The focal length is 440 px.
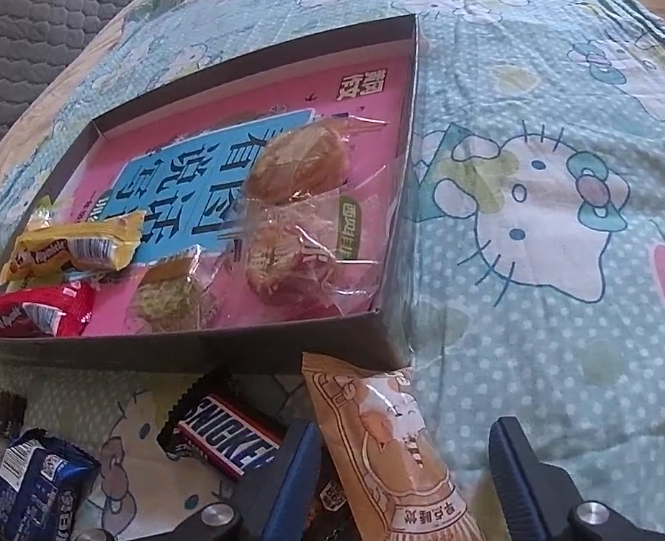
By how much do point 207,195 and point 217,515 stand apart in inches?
8.05

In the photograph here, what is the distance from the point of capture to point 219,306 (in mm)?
172

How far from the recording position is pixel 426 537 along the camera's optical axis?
0.302ft

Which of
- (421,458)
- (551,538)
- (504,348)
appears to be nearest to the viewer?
(551,538)

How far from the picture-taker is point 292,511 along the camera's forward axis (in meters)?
0.084

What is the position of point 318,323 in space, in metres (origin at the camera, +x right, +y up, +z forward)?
(-0.004, -0.016, 0.131)

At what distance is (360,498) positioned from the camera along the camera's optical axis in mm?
107

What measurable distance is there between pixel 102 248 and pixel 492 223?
205 mm

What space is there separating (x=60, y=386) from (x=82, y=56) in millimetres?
728

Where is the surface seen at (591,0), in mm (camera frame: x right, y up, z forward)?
(205, 241, 280)

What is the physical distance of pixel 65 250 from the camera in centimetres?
23.3

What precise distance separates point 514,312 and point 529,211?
54 millimetres

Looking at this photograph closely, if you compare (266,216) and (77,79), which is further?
(77,79)

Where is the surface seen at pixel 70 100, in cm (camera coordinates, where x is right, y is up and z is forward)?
(-37.9, 24.5, 51.6)

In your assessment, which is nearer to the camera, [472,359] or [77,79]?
[472,359]

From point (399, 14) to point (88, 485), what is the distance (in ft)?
1.292

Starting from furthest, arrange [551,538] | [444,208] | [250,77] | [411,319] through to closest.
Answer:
[250,77] > [444,208] > [411,319] > [551,538]

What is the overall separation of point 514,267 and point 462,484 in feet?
0.278

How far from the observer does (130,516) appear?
0.153 metres

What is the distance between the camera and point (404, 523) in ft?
0.310

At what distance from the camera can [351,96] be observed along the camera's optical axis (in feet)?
0.863

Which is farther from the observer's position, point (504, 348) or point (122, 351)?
point (122, 351)

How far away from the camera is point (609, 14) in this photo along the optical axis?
0.838ft
